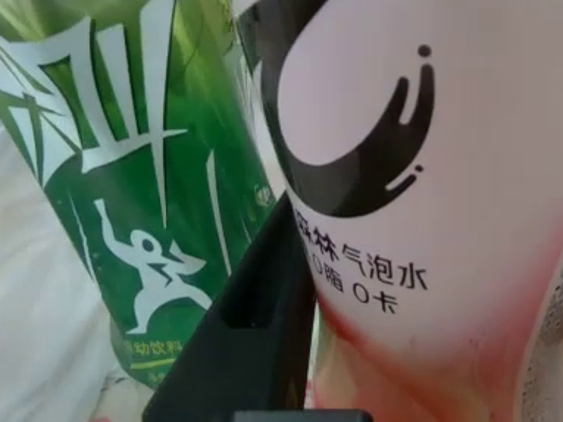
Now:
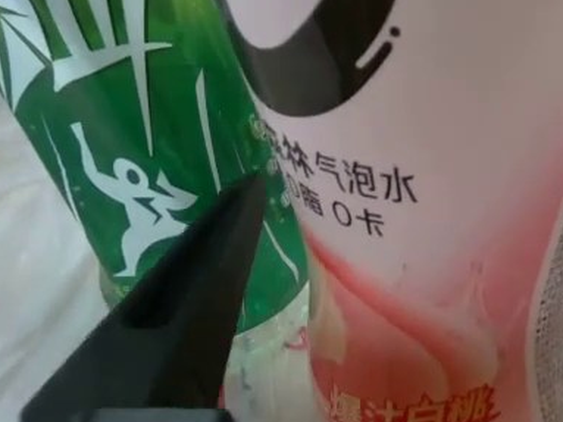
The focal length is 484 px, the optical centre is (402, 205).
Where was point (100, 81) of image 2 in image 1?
[123, 166]
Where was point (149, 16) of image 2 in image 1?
[167, 109]
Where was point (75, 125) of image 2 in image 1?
[98, 201]
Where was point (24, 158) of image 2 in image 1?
[41, 217]
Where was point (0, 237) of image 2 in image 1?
[16, 292]
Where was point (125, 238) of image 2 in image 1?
[138, 299]
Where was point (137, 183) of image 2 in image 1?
[151, 250]
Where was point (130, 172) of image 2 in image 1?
[145, 241]
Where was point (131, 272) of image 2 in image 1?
[142, 330]
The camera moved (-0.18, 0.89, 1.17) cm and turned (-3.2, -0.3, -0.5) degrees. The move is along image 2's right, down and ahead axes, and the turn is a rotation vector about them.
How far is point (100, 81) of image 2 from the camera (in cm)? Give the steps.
In image 1: (123, 166)
Lens distortion: small
Corrected for the turn = (123, 166) rotated by (3.2, 0.3, 0.5) degrees = (125, 136)
Disparity in y = 136 - 81 = 55 px
Pixels from centre = 136 - 205 = -69 px
Depth = (focal length * move down - pixels from centre * move ahead) / disparity = (484 * 0.89 - (-69) * 1.17) / 55 = (430.76 - (-80.73)) / 55 = 511.49 / 55 = 9.3 cm
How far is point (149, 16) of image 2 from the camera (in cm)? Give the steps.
In image 1: (167, 109)
Lens distortion: small
Corrected for the turn = (167, 109) rotated by (3.2, 0.3, 0.5) degrees = (168, 79)
Disparity in y = 79 - 16 = 63 px
Pixels from centre = 79 - 205 = -126 px
Depth = (focal length * move down - pixels from centre * move ahead) / disparity = (484 * 0.89 - (-126) * 1.17) / 63 = (430.76 - (-147.42)) / 63 = 578.18 / 63 = 9.2 cm
